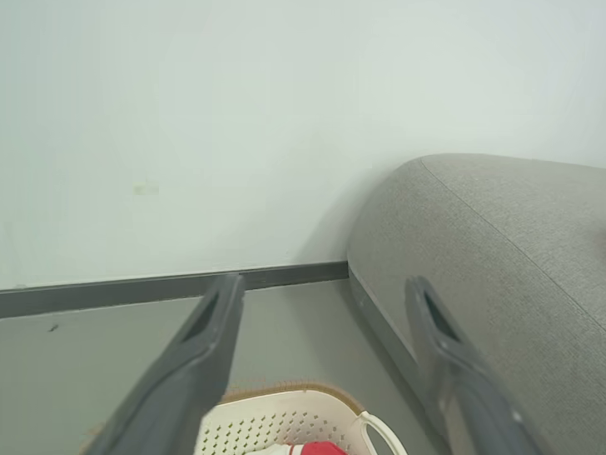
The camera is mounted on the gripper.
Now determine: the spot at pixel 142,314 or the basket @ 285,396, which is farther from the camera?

the spot at pixel 142,314

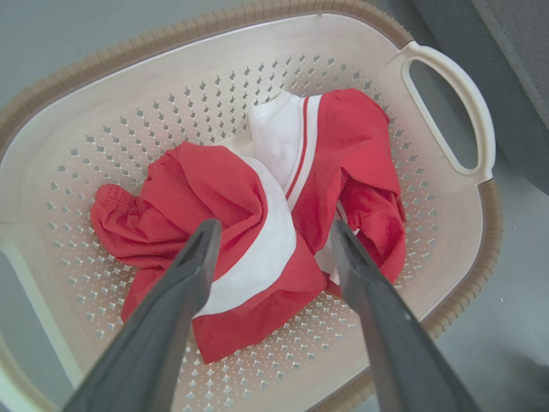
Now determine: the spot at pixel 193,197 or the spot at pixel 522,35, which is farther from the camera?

the spot at pixel 522,35

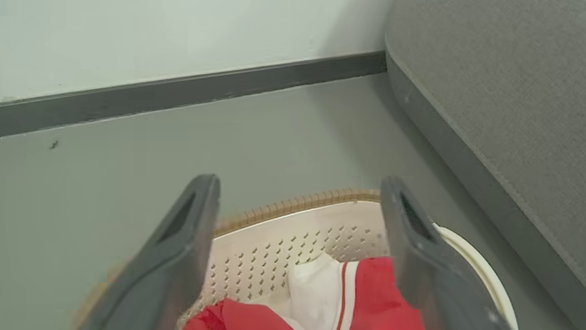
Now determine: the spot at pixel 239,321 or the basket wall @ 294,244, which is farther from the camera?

the basket wall @ 294,244

